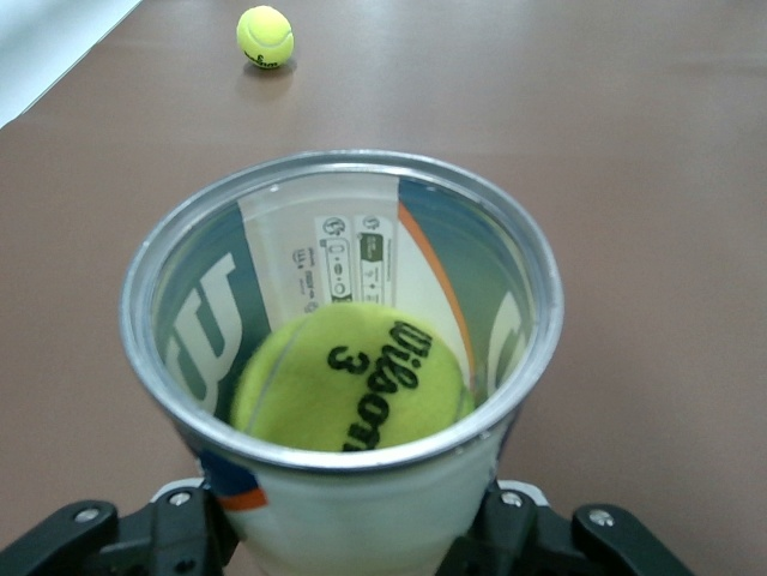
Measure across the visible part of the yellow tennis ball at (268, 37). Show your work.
True span ≈ 6.6 cm
Endpoints: (236, 37), (293, 37)
Apparent span = 293 − 236 = 57 px
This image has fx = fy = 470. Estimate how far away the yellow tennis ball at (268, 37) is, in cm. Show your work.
Distance = focal length × true span ÷ apparent span = 470 × 6.6 ÷ 57 = 54.4 cm
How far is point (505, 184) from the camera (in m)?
0.433
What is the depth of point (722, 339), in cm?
32.3
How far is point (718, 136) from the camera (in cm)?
49.1
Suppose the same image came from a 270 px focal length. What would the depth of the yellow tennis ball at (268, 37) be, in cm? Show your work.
Distance = focal length × true span ÷ apparent span = 270 × 6.6 ÷ 57 = 31.3 cm
